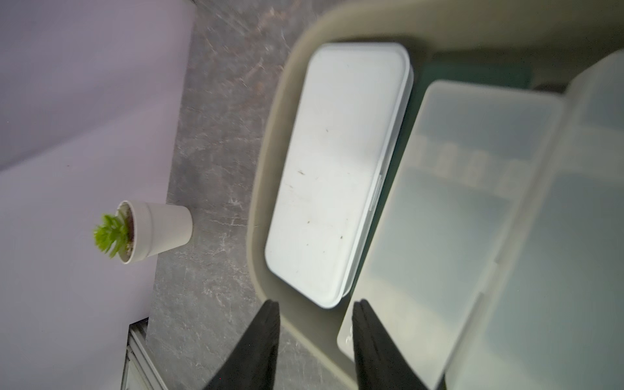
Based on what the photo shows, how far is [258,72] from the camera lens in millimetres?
294

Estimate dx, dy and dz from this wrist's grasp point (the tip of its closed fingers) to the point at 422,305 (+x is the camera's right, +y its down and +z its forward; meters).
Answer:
(0.070, 0.019, 0.046)

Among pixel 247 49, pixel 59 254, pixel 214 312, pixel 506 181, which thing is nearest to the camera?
pixel 506 181

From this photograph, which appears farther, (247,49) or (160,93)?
(160,93)

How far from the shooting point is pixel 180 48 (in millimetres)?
428

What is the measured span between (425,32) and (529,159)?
0.101 m

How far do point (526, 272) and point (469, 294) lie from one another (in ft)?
0.100

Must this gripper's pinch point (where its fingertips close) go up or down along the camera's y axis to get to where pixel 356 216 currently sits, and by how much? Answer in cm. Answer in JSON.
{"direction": "up", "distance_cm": 3.2}

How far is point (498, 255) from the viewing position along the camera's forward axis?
0.408 feet

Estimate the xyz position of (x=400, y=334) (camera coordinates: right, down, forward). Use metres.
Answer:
(0.059, 0.090, 0.147)

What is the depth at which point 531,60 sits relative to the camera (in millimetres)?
138

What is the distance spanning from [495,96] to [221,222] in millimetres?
335

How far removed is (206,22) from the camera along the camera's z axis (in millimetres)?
360

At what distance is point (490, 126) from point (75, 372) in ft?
2.668

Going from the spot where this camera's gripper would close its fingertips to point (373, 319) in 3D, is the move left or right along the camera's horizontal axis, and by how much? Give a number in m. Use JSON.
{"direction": "right", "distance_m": 0.021}

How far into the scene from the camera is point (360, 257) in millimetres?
176

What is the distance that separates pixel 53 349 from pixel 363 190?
0.677 m

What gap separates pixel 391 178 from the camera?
17.1 centimetres

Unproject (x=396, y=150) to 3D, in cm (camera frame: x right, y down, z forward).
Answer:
(6.4, -2.9, 16.9)

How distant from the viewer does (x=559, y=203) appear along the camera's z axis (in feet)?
0.373

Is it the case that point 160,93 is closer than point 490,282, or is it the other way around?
point 490,282

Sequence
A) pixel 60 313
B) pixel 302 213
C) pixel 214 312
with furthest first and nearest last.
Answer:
1. pixel 60 313
2. pixel 214 312
3. pixel 302 213

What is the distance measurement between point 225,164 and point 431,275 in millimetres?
296

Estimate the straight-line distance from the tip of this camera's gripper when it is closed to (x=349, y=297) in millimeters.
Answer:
117

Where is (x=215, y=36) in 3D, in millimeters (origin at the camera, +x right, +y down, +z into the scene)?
(-155, -227, 347)

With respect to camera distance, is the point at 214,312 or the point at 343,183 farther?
the point at 214,312

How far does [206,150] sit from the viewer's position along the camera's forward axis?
14.02 inches
